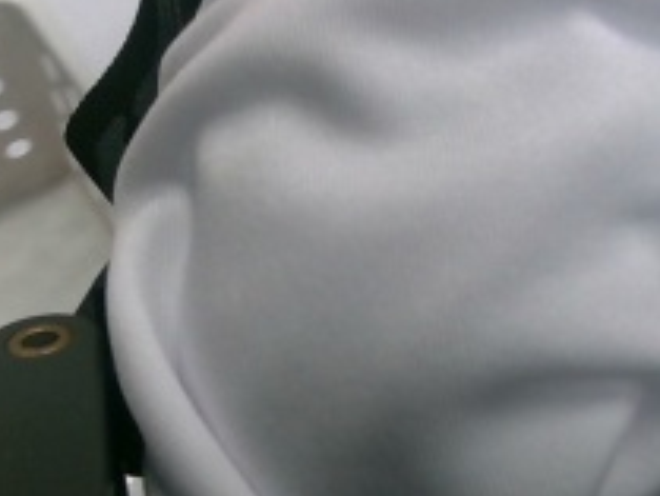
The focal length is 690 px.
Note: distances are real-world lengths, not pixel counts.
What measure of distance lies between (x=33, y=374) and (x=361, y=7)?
0.051 metres

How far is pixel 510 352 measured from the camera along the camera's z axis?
0.058 meters

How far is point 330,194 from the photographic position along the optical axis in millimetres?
65

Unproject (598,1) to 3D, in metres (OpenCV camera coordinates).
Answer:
(0.024, -0.022, 0.063)

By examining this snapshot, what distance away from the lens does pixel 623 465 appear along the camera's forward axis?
0.060 metres

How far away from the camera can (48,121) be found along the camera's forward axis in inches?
9.62

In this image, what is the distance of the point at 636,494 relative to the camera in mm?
61

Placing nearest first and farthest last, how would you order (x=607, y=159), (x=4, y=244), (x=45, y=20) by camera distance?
1. (x=607, y=159)
2. (x=45, y=20)
3. (x=4, y=244)

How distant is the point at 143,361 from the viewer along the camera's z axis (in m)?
0.072

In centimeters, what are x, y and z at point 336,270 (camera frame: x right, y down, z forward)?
(0.1, 0.2, 6.4)

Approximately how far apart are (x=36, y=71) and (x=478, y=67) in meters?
0.196

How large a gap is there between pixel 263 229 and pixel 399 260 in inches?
0.56

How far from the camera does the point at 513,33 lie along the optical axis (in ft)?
0.208

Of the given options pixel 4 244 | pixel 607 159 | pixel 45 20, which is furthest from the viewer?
pixel 4 244

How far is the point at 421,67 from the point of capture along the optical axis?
0.064 m

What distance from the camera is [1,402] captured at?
0.224 feet

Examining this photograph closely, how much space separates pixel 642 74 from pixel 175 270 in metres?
0.050

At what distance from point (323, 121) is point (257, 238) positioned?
0.043 ft

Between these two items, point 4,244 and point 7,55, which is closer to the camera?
point 7,55

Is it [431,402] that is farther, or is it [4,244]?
[4,244]

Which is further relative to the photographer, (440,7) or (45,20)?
(45,20)

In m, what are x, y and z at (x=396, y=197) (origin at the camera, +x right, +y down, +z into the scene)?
(0.006, -0.004, 0.062)

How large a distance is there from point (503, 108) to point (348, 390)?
0.029m
